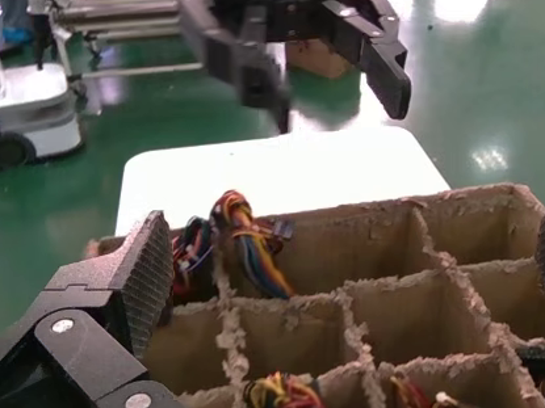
Prompt: So how much further back is the surface at [453, 179] than the brown cardboard divider box located at [410, 295], then?
Response: Roughly 1.96 meters

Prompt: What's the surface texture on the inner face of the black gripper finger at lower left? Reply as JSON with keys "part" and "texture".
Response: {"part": "gripper finger inner face", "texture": "ridged"}

Prompt: Relative to the surface at [292, 252], how far back does the surface at [376, 109] sit?
Response: Roughly 2.46 meters

Prompt: Using depth, how far is the brown cardboard divider box located at [410, 295] from the surface at [376, 109]?
Response: Roughly 2.62 meters

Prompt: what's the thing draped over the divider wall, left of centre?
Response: It's a bundle of multicoloured wires with a connector on it.

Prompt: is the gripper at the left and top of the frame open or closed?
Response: open

